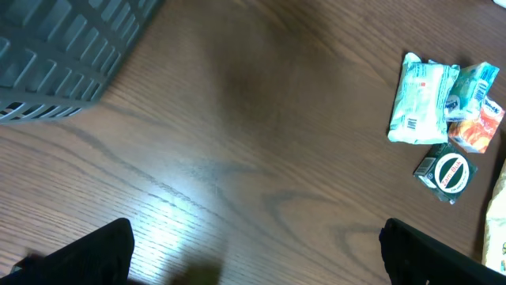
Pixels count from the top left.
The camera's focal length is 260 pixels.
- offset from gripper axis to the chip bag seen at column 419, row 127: right 22 centimetres / down 6 centimetres
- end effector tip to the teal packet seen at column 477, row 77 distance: 39 centimetres
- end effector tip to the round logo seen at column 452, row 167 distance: 38 centimetres
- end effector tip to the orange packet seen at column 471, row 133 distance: 40 centimetres
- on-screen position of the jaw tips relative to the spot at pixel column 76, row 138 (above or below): below
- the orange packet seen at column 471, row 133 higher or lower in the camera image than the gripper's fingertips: higher
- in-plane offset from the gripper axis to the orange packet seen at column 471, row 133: right 30 centimetres / down 7 centimetres
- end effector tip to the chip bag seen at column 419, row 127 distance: 34 centimetres
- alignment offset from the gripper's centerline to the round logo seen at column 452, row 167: right 28 centimetres / down 12 centimetres
